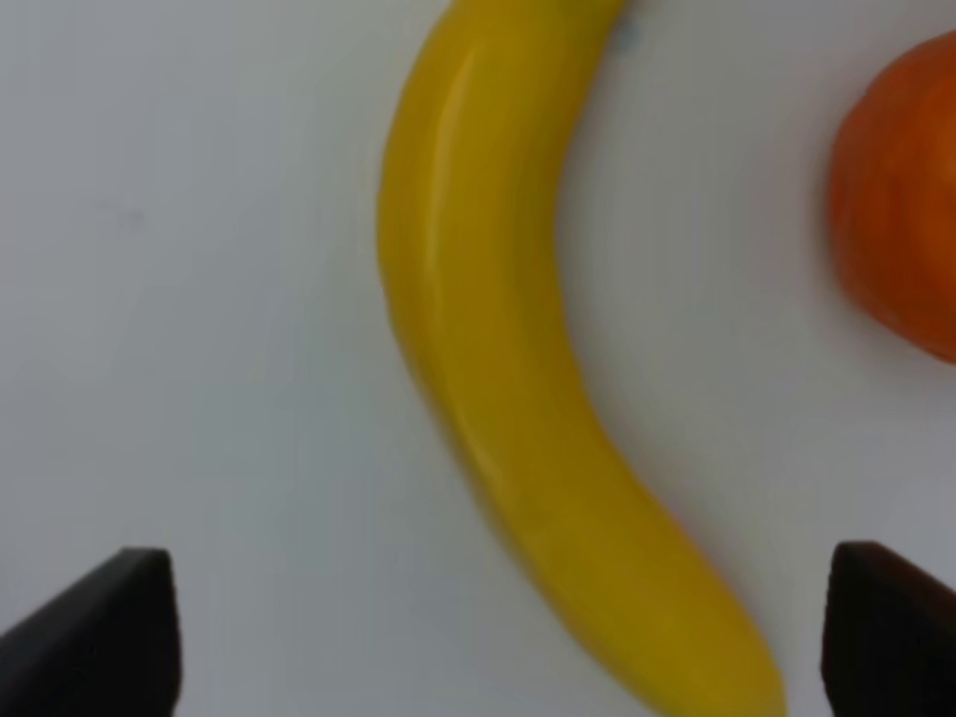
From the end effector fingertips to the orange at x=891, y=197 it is 0.117 m.
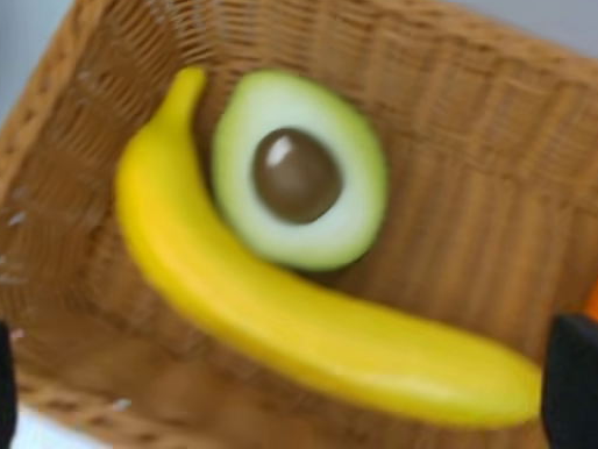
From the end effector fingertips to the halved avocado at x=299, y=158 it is 0.154 m.
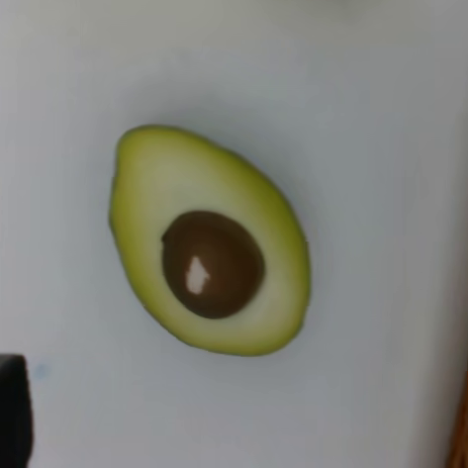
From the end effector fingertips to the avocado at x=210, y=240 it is 0.086 m.
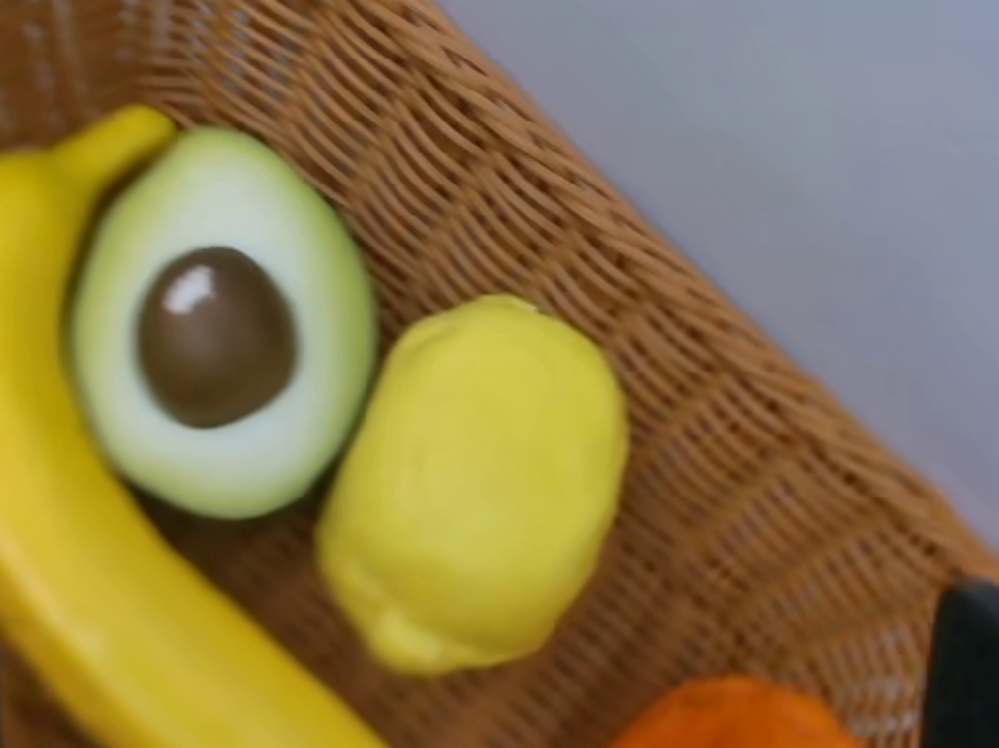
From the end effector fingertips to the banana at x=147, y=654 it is 0.123 m.
